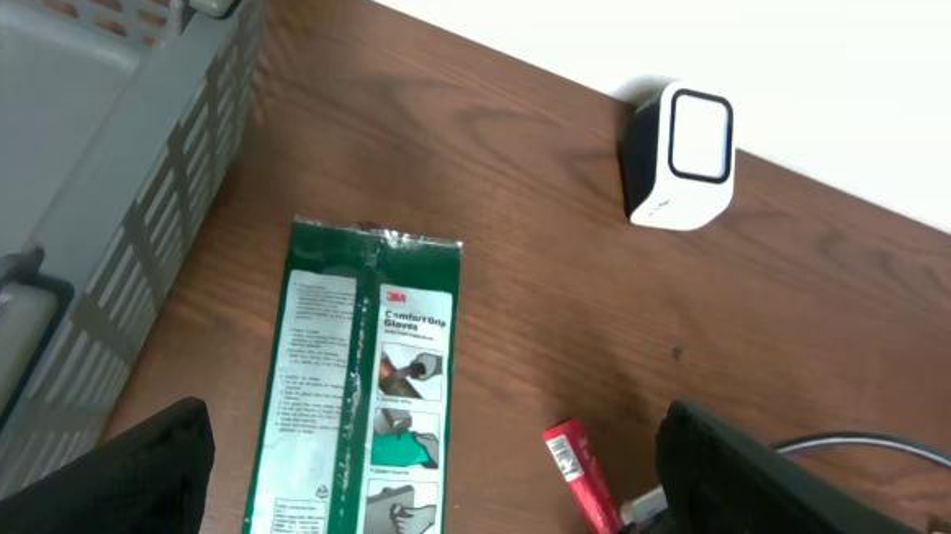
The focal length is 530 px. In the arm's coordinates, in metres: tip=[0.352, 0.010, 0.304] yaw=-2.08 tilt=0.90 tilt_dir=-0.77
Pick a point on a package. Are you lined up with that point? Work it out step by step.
Package: at (349, 474)
Where the gripper would land, going straight down: (289, 456)
Gap right in the image ~ 0.043 m
Gap up in the image ~ -0.011 m
Image right, in the arm's axes = (cos(yaw), sin(yaw)) = (cos(-2.08), sin(-2.08)) = (-0.487, -0.873)
Image up, in the arm's axes = (-sin(yaw), cos(yaw)) = (0.873, -0.487)
Move = gap right * image right + gap up * image up = 0.043 * (-0.487, -0.873) + (-0.011) * (0.873, -0.487) = (-0.031, -0.032) m
Target = tip + move = (0.352, 0.010) + (-0.031, -0.032) = (0.321, -0.022) m
Length of the move = sqrt((-0.031)**2 + (-0.032)**2) = 0.045 m
Lined up (within 0.02 m)? 0.045 >= 0.02, so no
